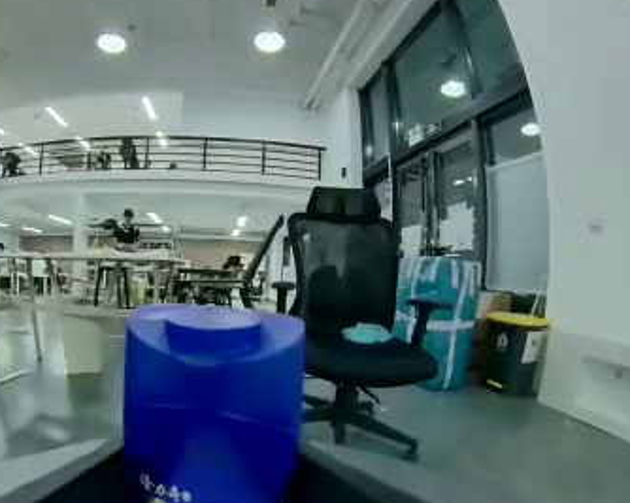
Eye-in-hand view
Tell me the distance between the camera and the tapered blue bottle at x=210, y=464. It's about 0.05 metres away.
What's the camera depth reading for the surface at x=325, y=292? Estimated at 1.28 metres.
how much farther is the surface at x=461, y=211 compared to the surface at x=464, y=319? The surface at x=461, y=211 sits 1.40 metres further back.
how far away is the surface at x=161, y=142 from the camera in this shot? Approximately 5.14 metres.
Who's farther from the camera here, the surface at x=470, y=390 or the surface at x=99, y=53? Looks like the surface at x=99, y=53.
